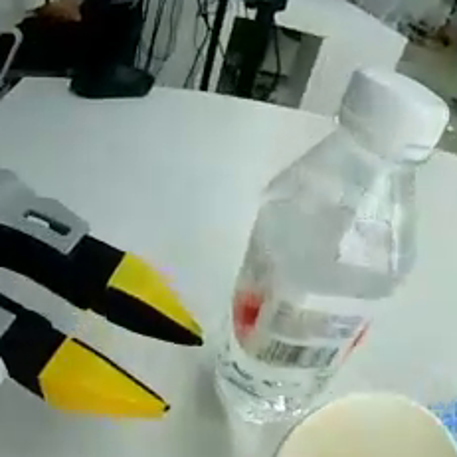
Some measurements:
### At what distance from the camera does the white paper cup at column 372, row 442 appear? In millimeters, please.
138 millimeters

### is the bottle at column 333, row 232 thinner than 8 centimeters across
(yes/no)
yes

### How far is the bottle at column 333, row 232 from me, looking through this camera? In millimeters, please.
133 millimeters

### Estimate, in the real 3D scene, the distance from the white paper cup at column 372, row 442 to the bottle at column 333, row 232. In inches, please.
2.9 inches

